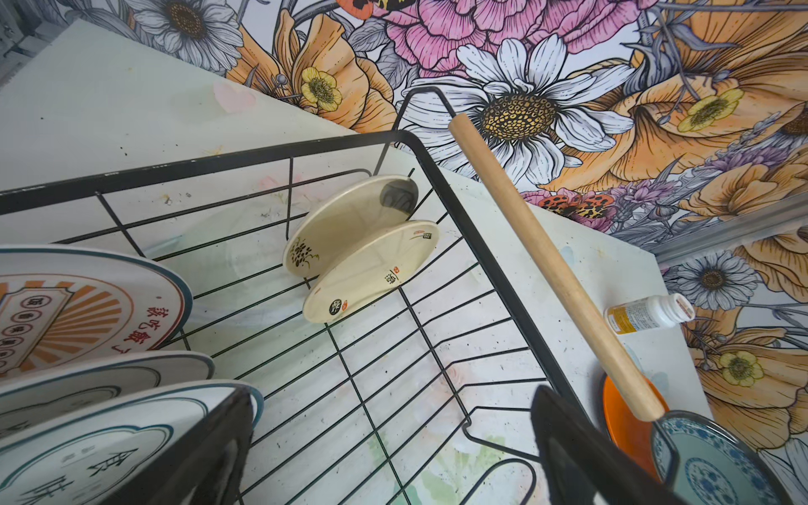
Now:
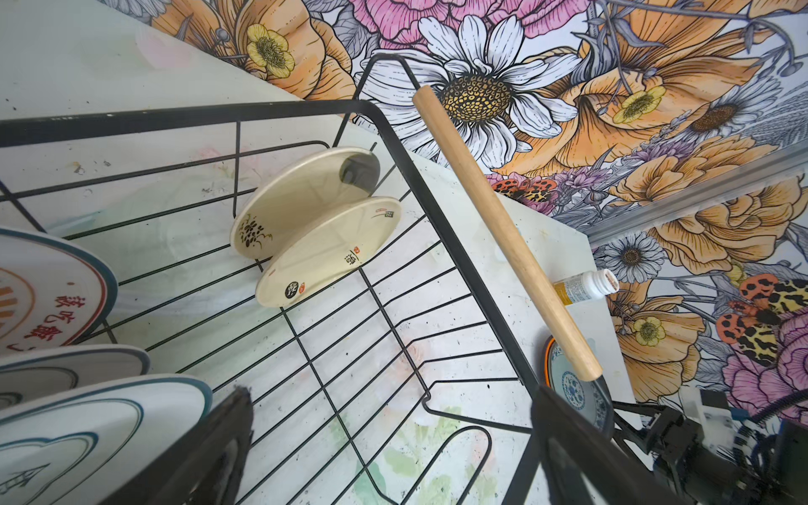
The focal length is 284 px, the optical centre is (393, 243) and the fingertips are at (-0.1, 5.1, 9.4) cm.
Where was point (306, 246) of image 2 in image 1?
[349, 266]
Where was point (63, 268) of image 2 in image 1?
[154, 284]
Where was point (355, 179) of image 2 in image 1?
[394, 203]
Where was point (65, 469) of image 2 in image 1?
[149, 454]
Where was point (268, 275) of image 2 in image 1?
[314, 292]
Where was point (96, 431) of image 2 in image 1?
[172, 425]
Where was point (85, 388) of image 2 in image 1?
[165, 387]
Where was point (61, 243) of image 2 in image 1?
[153, 264]
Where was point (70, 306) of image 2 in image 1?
[157, 316]
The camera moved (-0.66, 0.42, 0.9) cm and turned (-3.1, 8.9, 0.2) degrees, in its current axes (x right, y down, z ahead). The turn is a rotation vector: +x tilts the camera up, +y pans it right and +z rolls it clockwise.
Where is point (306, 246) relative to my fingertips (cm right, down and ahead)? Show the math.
Same point in image 1: (349, 266)
Lens distortion: small
Without the rotation = (349, 266) rotated by (3.1, -8.9, -0.2) degrees = (303, 251)
Disparity in y = 251 - 246 = 5 px, too small to triangulate
Depth: about 22.6 cm
Right of the camera = (x - centre x) * depth / focal length = (306 - 393) * 22.6 / 284 = -6.9 cm
Down from the camera = (y - centre y) * depth / focal length = (246 - 243) * 22.6 / 284 = 0.2 cm
Offset = (right, down, depth) - fingertips = (-6.9, 0.2, 22.6) - (-0.1, 5.1, 9.4) = (-6.8, -4.9, 13.2) cm
Between the fingers? no
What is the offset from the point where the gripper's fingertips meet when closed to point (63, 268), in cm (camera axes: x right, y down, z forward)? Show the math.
Same point in image 1: (154, 284)
Lens distortion: small
Without the rotation = (154, 284) rotated by (3.1, -8.9, -0.2) degrees = (69, 275)
Disparity in y = 275 - 268 = 7 px, too small to triangulate
Depth: about 15.9 cm
Right of the camera = (x - centre x) * depth / focal length = (63 - 393) * 15.9 / 284 = -18.5 cm
Down from the camera = (y - centre y) * depth / focal length = (268 - 243) * 15.9 / 284 = 1.4 cm
Offset = (right, down, depth) - fingertips = (-18.5, 1.4, 15.9) - (-0.1, 5.1, 9.4) = (-18.4, -3.7, 6.5) cm
Between the fingers? no
